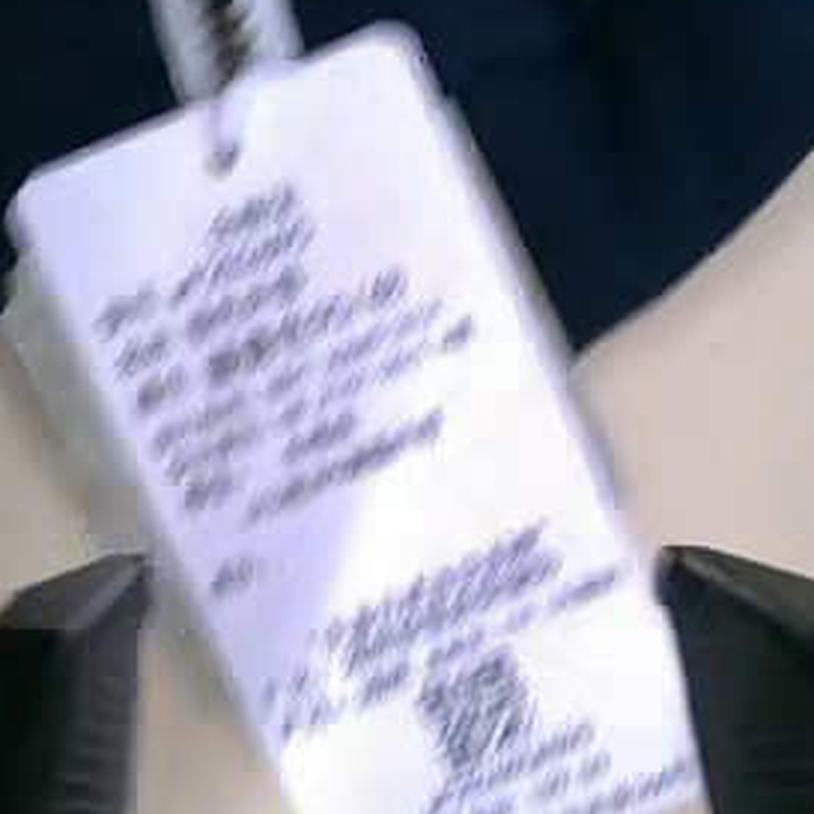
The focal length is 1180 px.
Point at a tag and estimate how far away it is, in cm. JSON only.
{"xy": [359, 457], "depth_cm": 12.5}
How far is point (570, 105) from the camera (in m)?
0.173
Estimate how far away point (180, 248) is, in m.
0.120
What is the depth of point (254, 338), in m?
0.122
